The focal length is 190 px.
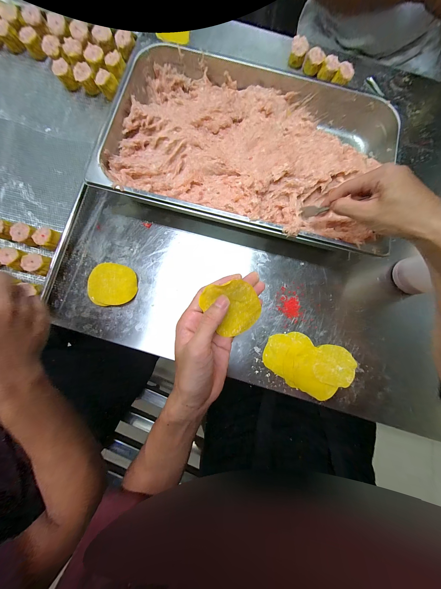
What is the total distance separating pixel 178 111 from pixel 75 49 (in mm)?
272

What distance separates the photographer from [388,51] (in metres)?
0.55

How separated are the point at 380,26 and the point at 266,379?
96.7 centimetres

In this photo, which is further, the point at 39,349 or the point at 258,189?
the point at 258,189

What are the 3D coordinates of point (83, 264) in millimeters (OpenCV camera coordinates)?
(-266, -57, 370)

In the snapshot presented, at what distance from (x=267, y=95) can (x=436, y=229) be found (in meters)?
0.39

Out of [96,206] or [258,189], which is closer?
[258,189]

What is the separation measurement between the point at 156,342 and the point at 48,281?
0.22 metres

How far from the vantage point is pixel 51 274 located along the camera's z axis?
34.4 centimetres

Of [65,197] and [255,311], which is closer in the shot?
[255,311]

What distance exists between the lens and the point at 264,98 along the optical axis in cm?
37.9

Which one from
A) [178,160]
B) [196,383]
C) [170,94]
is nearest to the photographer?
[196,383]

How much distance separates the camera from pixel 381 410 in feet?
1.12

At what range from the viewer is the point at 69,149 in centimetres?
39.2

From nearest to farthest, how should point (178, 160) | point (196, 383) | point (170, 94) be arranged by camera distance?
point (196, 383), point (178, 160), point (170, 94)

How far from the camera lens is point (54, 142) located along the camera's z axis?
1.292ft

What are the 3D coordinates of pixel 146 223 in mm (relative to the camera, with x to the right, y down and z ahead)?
(-149, -143, 382)

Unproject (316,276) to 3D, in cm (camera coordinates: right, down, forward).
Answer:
(18.9, -3.4, 37.4)

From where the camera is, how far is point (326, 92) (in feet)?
1.24

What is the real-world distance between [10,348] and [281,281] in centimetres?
39.1

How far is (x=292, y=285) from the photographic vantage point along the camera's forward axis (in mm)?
370

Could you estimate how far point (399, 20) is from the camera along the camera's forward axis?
50.6cm

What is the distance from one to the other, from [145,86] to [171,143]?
0.551 ft
